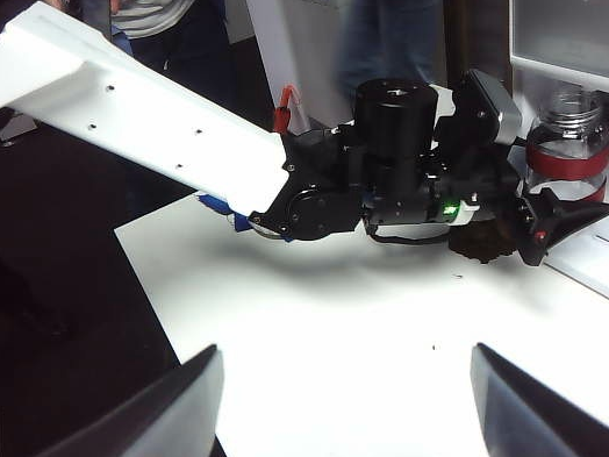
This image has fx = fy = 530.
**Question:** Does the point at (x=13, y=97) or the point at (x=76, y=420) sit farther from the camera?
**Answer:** The point at (x=76, y=420).

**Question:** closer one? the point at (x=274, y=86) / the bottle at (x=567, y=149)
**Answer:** The bottle at (x=567, y=149).

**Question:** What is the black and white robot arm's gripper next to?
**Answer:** It is next to a clear glass container with a red band.

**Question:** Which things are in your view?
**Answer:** A robot arm with a black gripper, a white table, a clear glass container with a red band, a dark brown object, something blue, people in the background, and the tips of your own gripper.

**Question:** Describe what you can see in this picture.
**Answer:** A black and white robot arm reaches across a white table toward a clear glass container with a red band, while people stand in the background.

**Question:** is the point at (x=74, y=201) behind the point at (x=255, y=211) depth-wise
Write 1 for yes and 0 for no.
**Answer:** 1

